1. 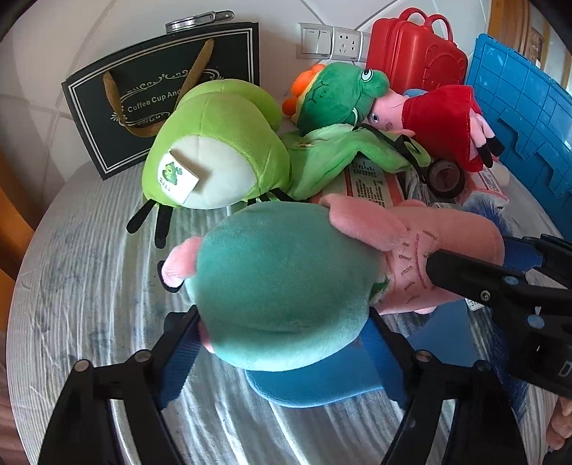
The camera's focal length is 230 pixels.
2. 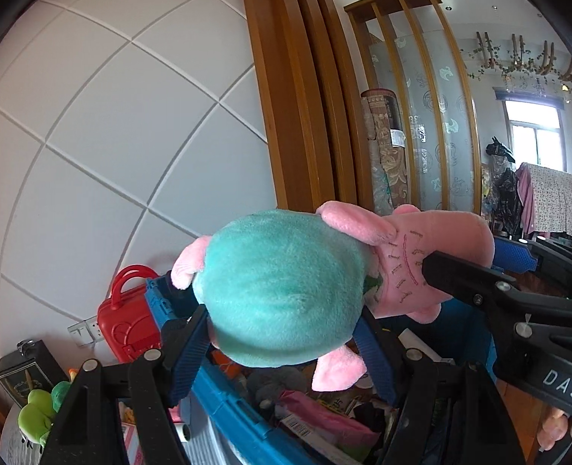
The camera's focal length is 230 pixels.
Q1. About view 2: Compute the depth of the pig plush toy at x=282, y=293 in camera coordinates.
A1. about 3.2 inches

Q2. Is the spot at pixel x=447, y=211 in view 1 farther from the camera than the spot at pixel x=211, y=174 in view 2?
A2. no

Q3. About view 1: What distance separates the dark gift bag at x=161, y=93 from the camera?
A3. about 9.3 inches

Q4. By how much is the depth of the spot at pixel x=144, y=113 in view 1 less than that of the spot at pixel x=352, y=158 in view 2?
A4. 25.6 inches

